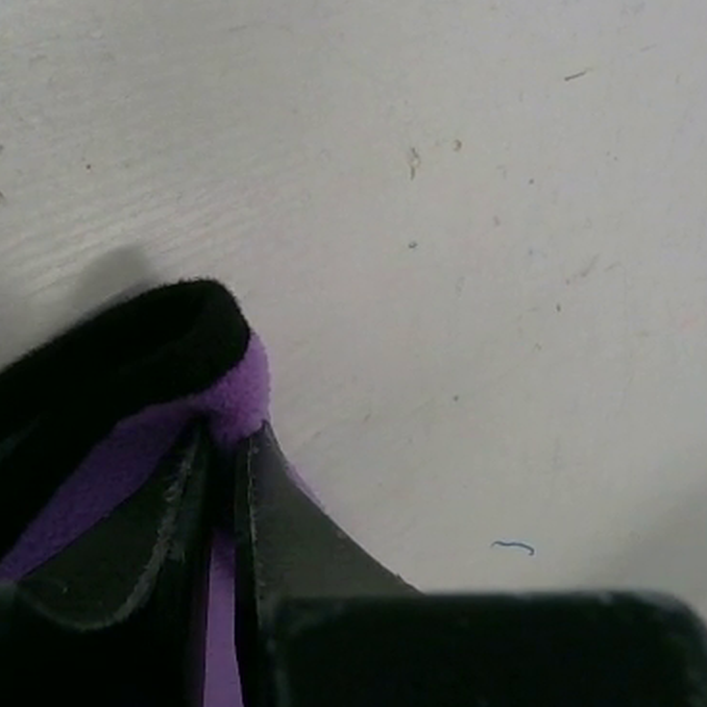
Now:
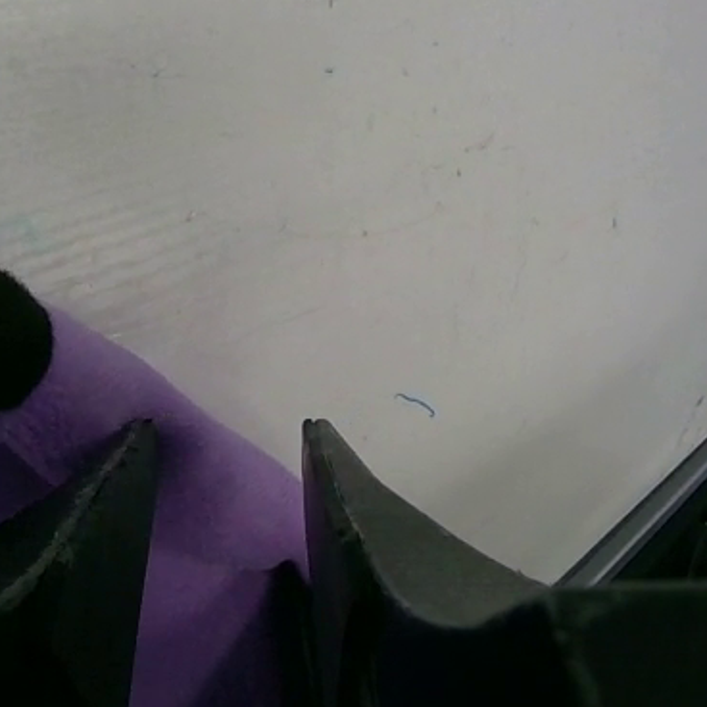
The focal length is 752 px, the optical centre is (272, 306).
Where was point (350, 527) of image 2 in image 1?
on the gripper
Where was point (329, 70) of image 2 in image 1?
[413, 244]
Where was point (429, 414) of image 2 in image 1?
[528, 552]
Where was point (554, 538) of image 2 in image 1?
hidden
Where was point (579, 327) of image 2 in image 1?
[692, 423]
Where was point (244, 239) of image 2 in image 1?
[326, 438]
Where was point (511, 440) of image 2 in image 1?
[618, 553]
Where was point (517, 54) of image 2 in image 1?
[624, 165]
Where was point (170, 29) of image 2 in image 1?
[236, 254]
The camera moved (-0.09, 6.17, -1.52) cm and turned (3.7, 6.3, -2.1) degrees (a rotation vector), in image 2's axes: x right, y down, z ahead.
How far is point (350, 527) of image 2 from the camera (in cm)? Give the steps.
Match in image 1: it moves with the camera, so can't triangulate
Estimated depth ≈ 9.1 cm
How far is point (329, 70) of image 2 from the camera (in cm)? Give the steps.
Match in image 1: (413, 244)
Lens distortion: small
Without the rotation = (413, 244) rotated by (-3.7, -6.3, 2.1) degrees = (330, 297)
Parallax in y = 297 − 70 = 227 px
Pixels from centre = 297 − 306 = -9 px
Depth = (focal length × move down − pixels from centre × move ahead) ÷ parallax = (752 × 6.17 − (-9) × (-1.52)) ÷ 227 = (4639.84 − 13.68) ÷ 227 = 4626.16 ÷ 227 = 20.4 cm
